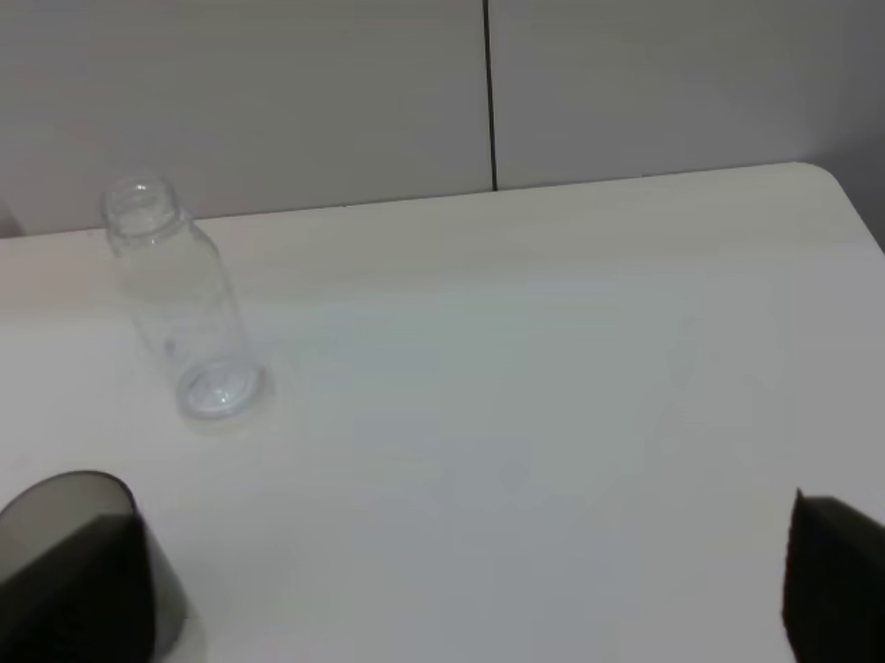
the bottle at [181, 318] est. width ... 6.1 centimeters
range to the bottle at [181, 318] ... 51.0 centimeters
